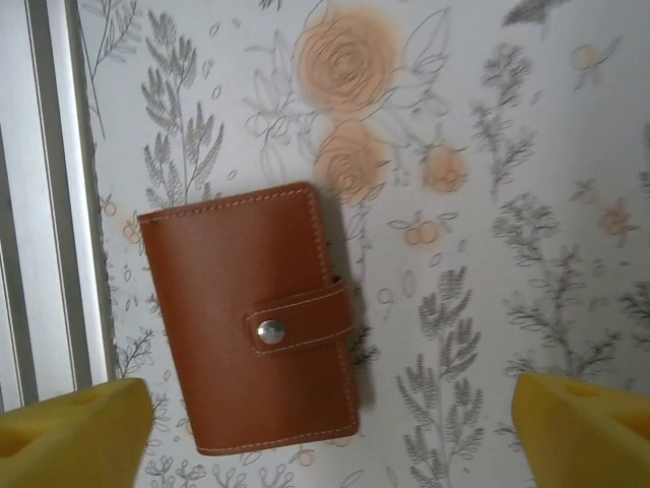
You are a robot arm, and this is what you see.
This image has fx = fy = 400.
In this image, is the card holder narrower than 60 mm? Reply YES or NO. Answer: NO
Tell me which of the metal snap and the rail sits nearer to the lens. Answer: metal snap
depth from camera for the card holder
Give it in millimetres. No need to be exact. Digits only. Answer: 152
